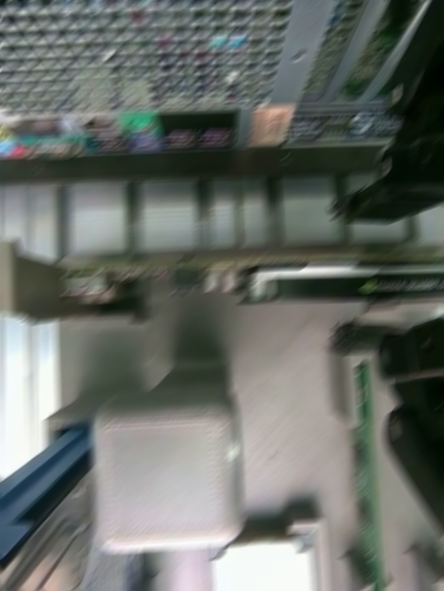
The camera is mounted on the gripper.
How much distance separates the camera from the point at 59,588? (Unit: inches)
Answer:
Close to 4.4 in.
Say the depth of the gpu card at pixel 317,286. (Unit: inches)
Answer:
I'd estimate 5.6 in.
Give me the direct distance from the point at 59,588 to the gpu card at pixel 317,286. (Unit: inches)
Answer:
Approximately 4.7 in.
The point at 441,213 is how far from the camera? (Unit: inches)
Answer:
It's roughly 9.0 in from the lens.
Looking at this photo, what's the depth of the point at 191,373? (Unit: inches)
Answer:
I'd say 7.2 in.
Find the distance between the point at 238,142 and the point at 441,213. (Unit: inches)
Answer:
About 5.0 in.
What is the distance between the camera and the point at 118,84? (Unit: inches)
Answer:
Its depth is about 6.0 in.
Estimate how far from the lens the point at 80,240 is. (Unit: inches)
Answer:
Around 8.9 in.
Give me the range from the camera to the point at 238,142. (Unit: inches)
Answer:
Close to 8.1 in.
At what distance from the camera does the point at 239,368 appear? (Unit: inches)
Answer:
About 8.5 in from the camera.
